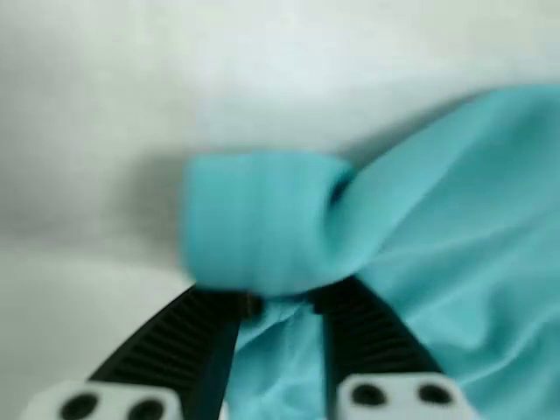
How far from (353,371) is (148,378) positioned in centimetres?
4.2

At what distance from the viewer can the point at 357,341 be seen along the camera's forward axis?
0.300 ft

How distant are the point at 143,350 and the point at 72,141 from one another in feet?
0.161

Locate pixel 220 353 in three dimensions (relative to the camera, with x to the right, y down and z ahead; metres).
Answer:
(-0.014, 0.035, 0.097)

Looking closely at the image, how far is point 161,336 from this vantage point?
9.2 centimetres

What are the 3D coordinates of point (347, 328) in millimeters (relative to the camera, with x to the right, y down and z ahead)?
(16, 29, 96)

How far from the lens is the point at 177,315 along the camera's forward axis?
0.098 m

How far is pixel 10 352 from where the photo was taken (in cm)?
13.4

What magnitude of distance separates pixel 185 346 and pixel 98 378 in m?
0.019

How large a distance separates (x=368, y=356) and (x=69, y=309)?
9.4cm

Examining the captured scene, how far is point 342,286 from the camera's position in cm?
11.2

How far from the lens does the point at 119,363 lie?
0.272 ft

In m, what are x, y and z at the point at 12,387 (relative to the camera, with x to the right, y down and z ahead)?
(-0.098, 0.065, 0.144)

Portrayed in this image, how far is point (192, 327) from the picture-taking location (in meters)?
0.096

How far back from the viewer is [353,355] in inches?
3.45

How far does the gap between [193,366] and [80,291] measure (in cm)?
5.5

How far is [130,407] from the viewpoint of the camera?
70 mm
